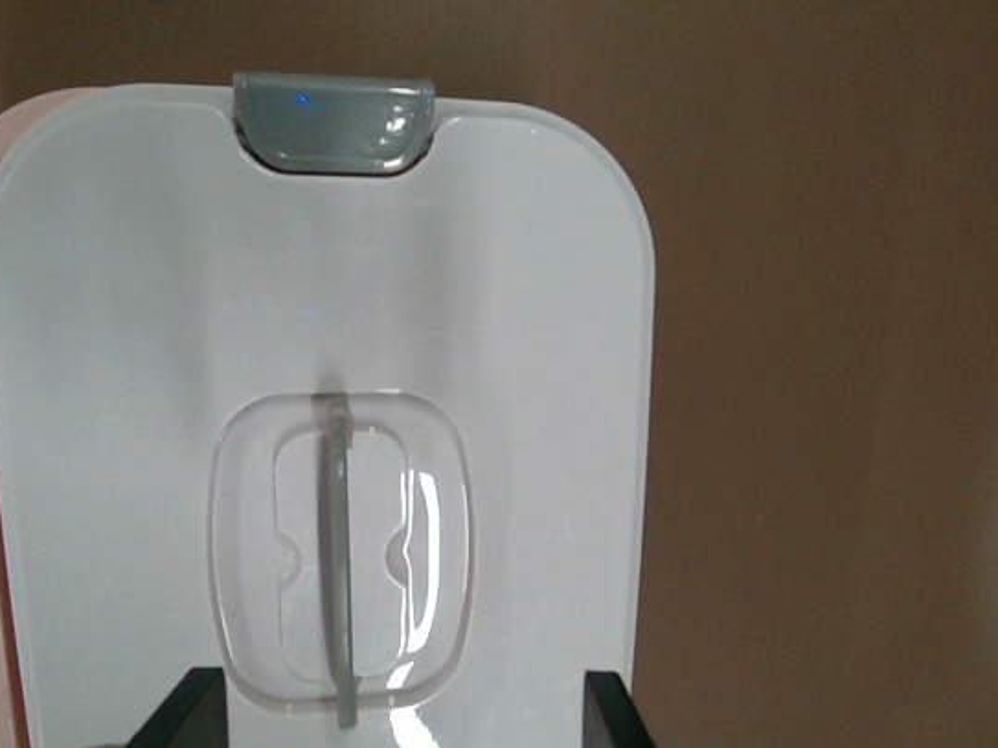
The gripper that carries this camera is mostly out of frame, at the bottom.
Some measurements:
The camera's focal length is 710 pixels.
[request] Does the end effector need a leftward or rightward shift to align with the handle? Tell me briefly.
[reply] Left!
